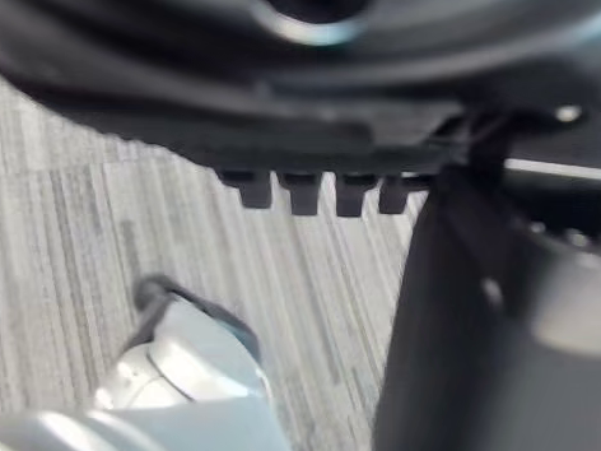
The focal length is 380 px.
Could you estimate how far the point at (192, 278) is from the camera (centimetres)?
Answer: 57.3cm
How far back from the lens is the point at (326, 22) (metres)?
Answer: 0.046m
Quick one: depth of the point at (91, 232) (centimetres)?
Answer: 54.7cm
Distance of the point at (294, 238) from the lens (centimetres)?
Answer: 62.5cm
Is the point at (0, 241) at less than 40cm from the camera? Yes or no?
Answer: No
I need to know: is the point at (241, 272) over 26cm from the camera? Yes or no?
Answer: Yes
